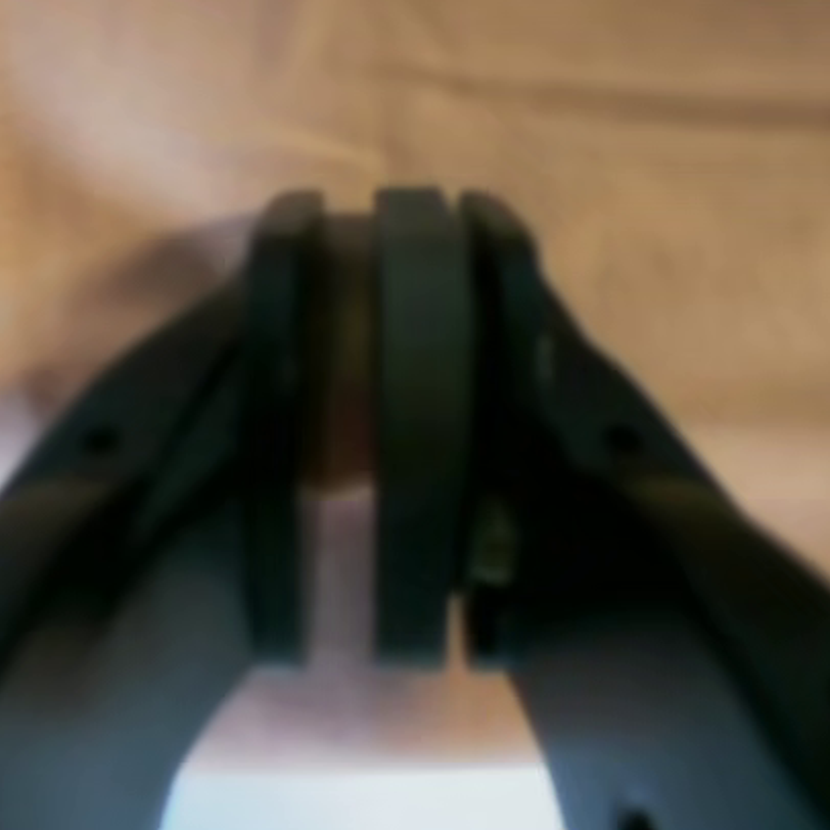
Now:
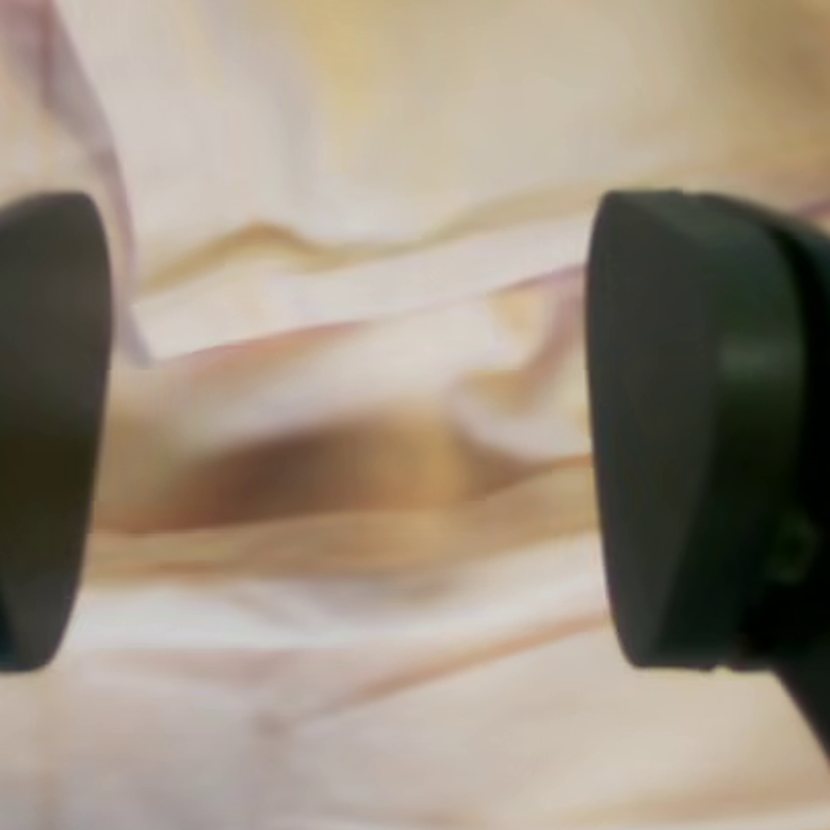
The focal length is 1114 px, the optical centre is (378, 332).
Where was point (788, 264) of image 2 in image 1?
on the gripper
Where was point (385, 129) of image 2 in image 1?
out of view
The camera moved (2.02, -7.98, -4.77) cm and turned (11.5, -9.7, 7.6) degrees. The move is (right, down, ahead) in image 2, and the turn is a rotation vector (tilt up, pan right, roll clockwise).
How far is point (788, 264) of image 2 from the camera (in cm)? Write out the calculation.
In image 1: it moves with the camera, so can't triangulate
Depth by eye ≈ 8.6 cm
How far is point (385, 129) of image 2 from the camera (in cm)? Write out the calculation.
In image 1: out of view, so can't triangulate
Depth by eye ≈ 18.9 cm
